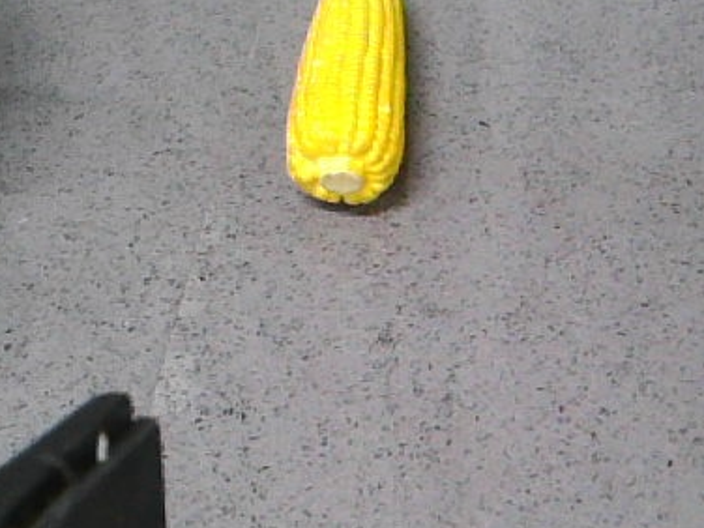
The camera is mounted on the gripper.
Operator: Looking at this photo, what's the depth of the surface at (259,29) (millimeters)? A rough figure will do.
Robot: 507 mm
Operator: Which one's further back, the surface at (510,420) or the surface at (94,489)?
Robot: the surface at (510,420)
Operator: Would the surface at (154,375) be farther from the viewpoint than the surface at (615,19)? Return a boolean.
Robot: false
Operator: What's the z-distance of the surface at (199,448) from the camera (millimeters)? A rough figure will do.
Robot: 340 mm
